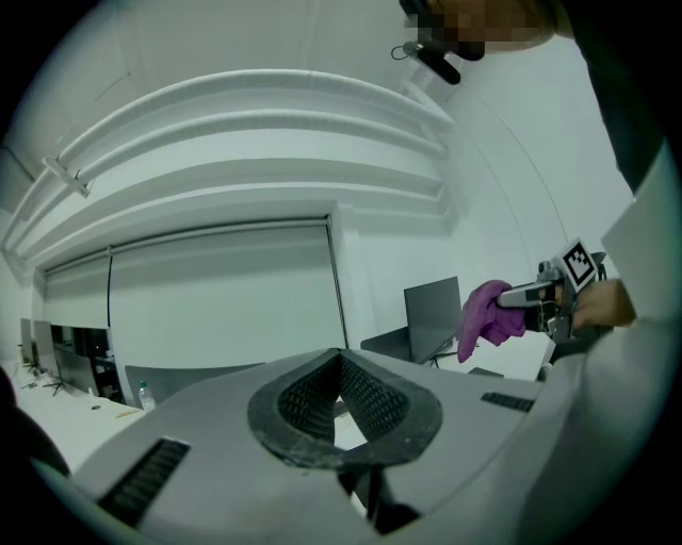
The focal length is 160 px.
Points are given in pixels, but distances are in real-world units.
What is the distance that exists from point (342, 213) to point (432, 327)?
785mm

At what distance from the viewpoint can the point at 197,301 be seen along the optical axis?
2.457ft

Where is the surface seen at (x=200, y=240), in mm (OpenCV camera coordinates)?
(-864, -199, 818)

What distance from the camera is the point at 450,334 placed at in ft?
2.619

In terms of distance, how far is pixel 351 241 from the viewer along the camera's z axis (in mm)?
890

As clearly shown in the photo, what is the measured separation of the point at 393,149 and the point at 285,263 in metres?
1.188

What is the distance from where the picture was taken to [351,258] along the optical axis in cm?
86.7

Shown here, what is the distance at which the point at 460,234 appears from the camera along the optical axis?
1132 millimetres

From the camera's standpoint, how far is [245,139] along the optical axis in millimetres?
706

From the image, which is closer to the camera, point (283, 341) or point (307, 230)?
point (283, 341)

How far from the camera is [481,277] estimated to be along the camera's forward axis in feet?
3.348

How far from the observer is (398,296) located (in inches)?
36.10

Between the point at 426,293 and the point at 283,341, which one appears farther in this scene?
the point at 283,341

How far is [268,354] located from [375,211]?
110.4 cm

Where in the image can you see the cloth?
[484,315]

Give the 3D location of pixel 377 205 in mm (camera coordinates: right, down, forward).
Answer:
(263, -442, 1016)

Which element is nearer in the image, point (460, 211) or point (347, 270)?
point (347, 270)

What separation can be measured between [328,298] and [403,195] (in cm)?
94.9
